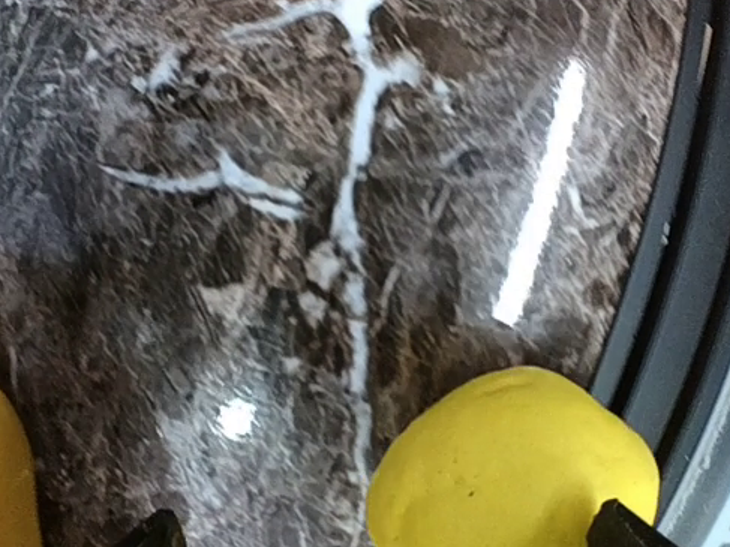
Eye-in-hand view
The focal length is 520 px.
Measured from the camera, the closer of the small yellow plastic lemon at pixel x=511, y=496 and point x=408, y=162 is the small yellow plastic lemon at pixel x=511, y=496.
Looking through the camera, point x=652, y=138 is about 152 millimetres away.
Relative to the camera, point x=252, y=343 sits at a depth of 163 millimetres.
The distance from the camera to point x=89, y=450 is 170 millimetres.
